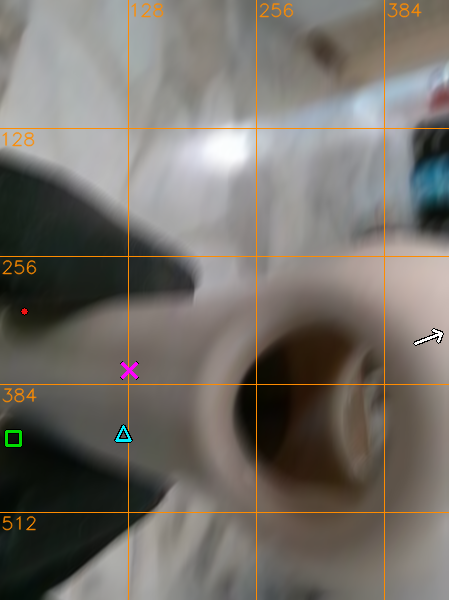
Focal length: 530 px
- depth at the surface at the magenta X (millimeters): 60
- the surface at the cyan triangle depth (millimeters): 59
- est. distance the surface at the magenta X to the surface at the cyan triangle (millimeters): 7
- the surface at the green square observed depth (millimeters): 76
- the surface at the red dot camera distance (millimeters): 65
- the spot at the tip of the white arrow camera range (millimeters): 52
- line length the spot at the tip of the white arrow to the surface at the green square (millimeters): 59
